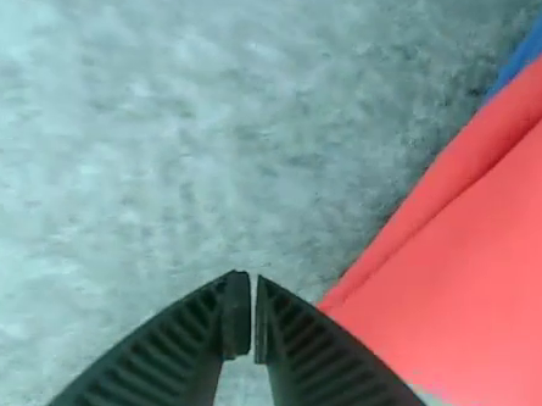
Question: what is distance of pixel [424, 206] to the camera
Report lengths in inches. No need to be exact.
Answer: 6 in.

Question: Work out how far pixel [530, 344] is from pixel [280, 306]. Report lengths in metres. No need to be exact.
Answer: 0.10 m.

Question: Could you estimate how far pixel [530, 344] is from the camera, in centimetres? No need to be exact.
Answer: 17 cm.

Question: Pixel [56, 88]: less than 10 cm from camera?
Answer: No.

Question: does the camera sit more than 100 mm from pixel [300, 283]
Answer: Yes.

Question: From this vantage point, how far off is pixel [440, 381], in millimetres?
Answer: 185 mm.

